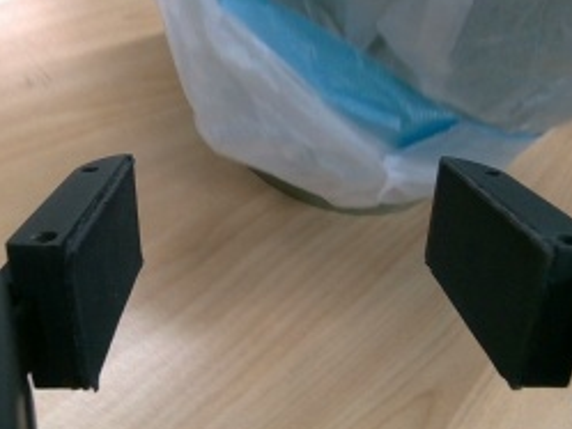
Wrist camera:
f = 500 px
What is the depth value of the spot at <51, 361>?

3.0 inches

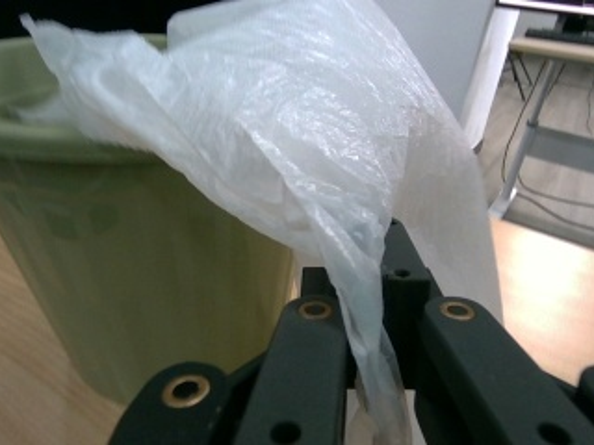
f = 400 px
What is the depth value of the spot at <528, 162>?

89.0 inches

